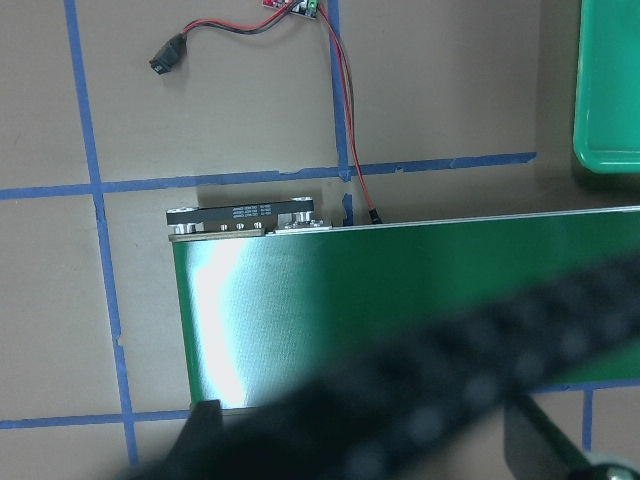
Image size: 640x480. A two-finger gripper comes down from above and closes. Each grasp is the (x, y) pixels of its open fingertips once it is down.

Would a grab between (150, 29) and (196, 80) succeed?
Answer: Yes

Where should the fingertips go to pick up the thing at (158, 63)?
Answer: [[154, 41], [188, 68]]

